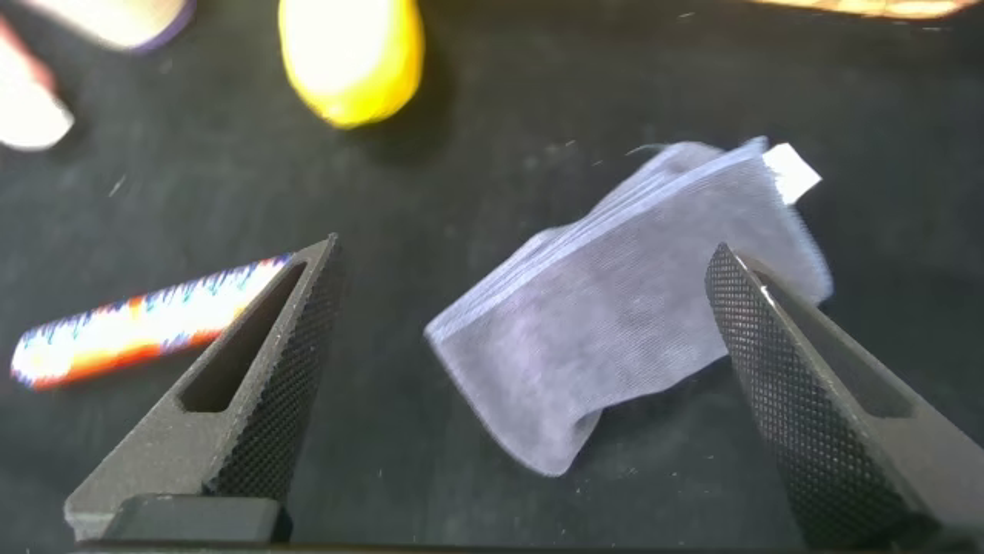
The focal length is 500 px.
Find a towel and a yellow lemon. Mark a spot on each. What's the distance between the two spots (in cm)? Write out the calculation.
Towel: at (578, 331), depth ≈ 21.0 cm
Yellow lemon: at (349, 39), depth ≈ 21.3 cm
Offset in the image plane ≈ 15.8 cm
Depth offset = 21.3 - 21.0 = 0.3 cm
Straight-line distance = √(offset in the image plane² + depth offset²) = √(15.8² + 0.3²) = 15.8 cm
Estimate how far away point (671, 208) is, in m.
0.214
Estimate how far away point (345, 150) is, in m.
0.261
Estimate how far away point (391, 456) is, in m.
0.253
